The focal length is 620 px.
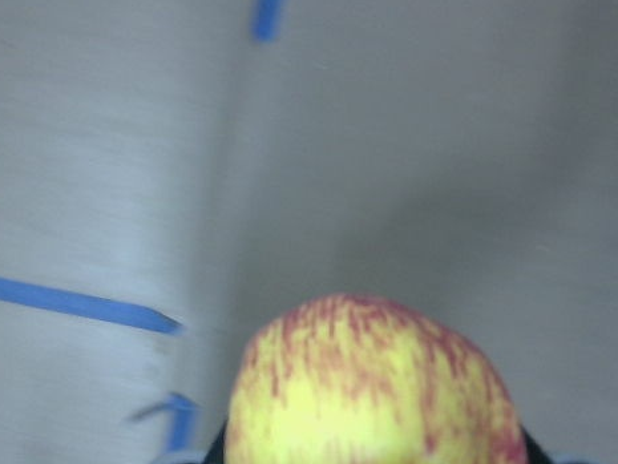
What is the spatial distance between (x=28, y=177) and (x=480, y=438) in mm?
210

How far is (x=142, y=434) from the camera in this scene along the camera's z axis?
0.267 meters

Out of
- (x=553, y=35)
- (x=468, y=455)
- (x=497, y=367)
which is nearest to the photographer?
(x=468, y=455)

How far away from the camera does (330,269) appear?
0.817 ft

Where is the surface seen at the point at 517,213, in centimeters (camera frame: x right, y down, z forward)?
(8.1, -0.7, 24.1)

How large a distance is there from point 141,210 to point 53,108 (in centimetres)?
5.3

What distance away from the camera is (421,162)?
24.0 cm

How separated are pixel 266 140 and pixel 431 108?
6.5cm

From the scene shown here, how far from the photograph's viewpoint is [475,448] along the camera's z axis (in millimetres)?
105

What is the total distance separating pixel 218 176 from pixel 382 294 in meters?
0.081

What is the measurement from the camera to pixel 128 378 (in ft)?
0.862

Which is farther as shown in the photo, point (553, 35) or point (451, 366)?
point (553, 35)

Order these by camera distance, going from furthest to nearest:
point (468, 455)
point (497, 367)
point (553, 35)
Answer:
point (497, 367), point (553, 35), point (468, 455)

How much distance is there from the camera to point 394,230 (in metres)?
0.245

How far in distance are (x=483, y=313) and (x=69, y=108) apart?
18.4cm

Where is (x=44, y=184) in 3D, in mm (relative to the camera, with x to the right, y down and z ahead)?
(-107, -19, 250)

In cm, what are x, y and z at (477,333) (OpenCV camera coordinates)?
(6.8, 4.1, 25.0)

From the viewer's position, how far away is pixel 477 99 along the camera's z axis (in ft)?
0.771

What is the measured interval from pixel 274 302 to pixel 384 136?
80 mm

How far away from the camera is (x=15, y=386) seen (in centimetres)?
26.6

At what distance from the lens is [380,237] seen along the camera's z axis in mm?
246

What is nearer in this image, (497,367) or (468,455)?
(468,455)

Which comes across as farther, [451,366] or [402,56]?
[402,56]
